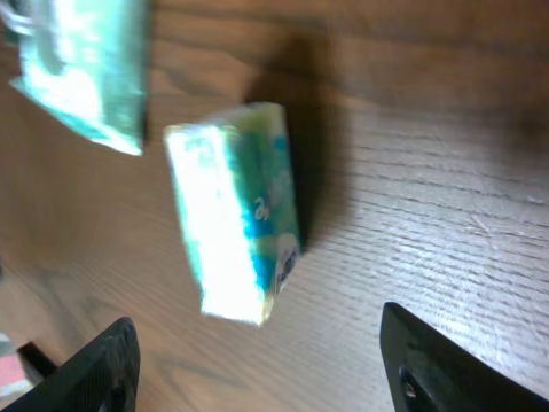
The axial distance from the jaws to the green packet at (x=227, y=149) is 4 cm.
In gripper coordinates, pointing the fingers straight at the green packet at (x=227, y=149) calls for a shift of 1 cm left and 4 cm up.
